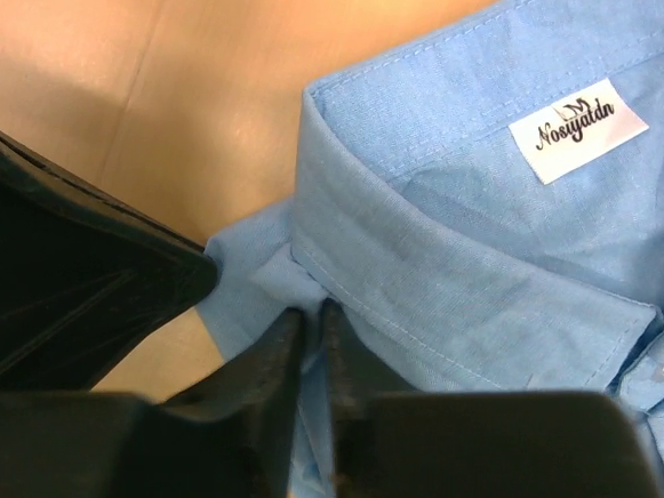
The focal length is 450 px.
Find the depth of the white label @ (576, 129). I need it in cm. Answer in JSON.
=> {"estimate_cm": 12.8}
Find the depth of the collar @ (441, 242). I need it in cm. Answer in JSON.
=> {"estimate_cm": 12.1}
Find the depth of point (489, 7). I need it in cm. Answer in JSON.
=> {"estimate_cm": 12.7}
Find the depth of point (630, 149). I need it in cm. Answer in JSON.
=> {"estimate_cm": 12.7}
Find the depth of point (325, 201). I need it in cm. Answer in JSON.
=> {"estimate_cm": 12.6}
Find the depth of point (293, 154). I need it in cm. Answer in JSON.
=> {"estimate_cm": 14.8}
